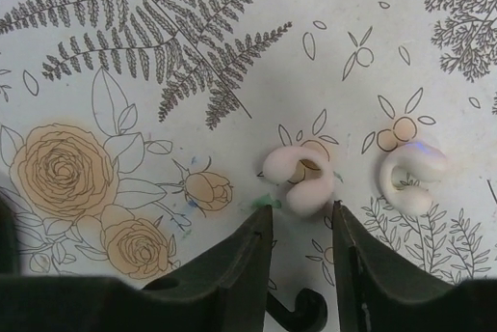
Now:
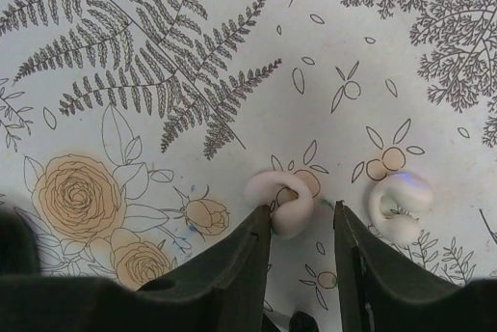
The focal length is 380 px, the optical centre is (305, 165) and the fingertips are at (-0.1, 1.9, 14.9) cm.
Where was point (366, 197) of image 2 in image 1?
[377, 168]
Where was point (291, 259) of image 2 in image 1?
[297, 234]
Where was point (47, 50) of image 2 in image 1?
[28, 6]
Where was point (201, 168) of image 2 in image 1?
[203, 138]
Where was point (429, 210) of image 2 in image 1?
[438, 181]
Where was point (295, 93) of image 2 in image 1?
[305, 59]
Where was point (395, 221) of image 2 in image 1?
[406, 192]
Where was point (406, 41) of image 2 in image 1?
[421, 7]
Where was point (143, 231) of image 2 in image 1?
[137, 207]
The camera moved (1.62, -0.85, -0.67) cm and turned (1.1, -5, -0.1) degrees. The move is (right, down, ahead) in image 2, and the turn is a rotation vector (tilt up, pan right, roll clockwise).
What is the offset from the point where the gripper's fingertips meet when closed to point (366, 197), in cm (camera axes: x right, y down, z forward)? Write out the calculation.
Same point in image 1: (377, 168)
Lens distortion: small
With the camera's turn undone = (377, 168) rotated by (-1.1, 5, 0.1) degrees = (412, 176)
Parallax in x = 412 - 366 = 46 px
Pixels from centre = 412 - 305 = 107 px
Depth = (focal length * move right - pixels from centre * move ahead) / parallax = (380 * 1.62 - 107 * (-0.67)) / 46 = (615.6 - (-71.69)) / 46 = 687.29 / 46 = 14.9 cm
Right of the camera = (x - centre x) * depth / focal length = (366 - 305) * 14.9 / 380 = 2.4 cm
Down from the camera = (y - centre y) * depth / focal length = (197 - 165) * 14.9 / 380 = 1.3 cm
From the fingertips = (right, down, depth) - fingertips = (2.4, 1.3, 14.9) - (-0.1, 1.9, 14.9) = (2.5, -0.6, 0.0) cm
If I closed now, would that point be between the fingertips? maybe
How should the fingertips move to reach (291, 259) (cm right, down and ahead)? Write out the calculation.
Same point in image 1: (297, 234)
Lens distortion: small
With the camera's turn undone = (297, 234) rotated by (-1.1, 5, 0.1) degrees = (330, 242)
Parallax in x = 330 - 291 = 39 px
Pixels from centre = 330 - 305 = 25 px
Depth = (focal length * move right - pixels from centre * move ahead) / parallax = (380 * 1.62 - 25 * (-0.67)) / 39 = (615.6 - (-16.75)) / 39 = 632.35 / 39 = 16.2 cm
Right of the camera = (x - centre x) * depth / focal length = (291 - 305) * 16.2 / 380 = -0.6 cm
Down from the camera = (y - centre y) * depth / focal length = (259 - 165) * 16.2 / 380 = 4.0 cm
From the fingertips = (right, down, depth) - fingertips = (-0.6, 4.0, 16.2) - (-0.1, 1.9, 14.9) = (-0.5, 2.1, 1.3) cm
If I closed now, would that point be between the fingertips? no
